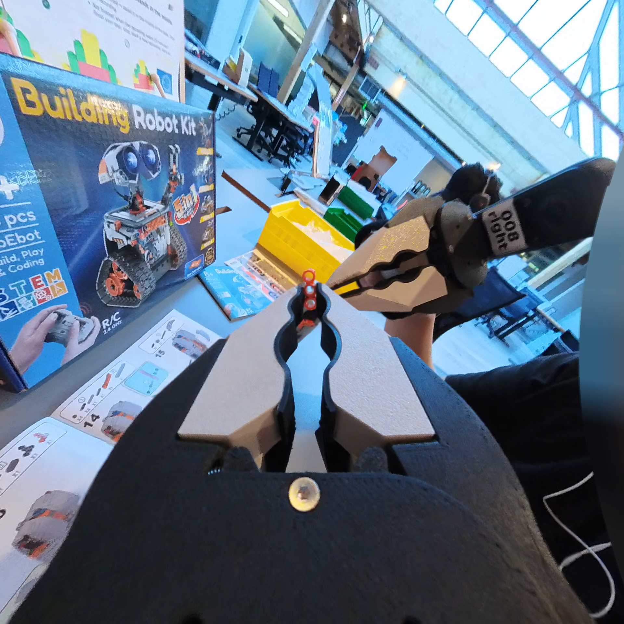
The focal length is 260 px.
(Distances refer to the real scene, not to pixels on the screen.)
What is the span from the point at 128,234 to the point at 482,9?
7.565m

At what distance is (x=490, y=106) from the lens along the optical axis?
16.122 ft

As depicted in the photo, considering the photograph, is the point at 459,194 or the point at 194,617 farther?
the point at 459,194

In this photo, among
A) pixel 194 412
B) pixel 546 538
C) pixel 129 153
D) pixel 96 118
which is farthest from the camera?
pixel 546 538

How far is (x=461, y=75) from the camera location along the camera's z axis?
4.829m

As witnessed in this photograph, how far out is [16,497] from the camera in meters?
0.182

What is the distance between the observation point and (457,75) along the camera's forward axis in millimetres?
4846

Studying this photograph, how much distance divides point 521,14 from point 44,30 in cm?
751.3

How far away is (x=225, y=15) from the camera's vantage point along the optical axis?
483.6 cm

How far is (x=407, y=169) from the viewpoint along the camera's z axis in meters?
3.577

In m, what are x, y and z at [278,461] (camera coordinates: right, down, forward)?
(-0.041, 0.182, 0.318)

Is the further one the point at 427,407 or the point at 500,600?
the point at 427,407

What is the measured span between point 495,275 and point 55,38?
1704 mm

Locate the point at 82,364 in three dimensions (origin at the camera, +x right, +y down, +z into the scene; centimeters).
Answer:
(-23.7, 5.4, 27.1)

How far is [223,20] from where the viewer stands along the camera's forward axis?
486.8 centimetres

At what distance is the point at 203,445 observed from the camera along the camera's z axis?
6.2 centimetres

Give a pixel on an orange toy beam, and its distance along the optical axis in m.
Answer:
(308,289), 0.134 m

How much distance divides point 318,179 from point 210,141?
164.8 centimetres
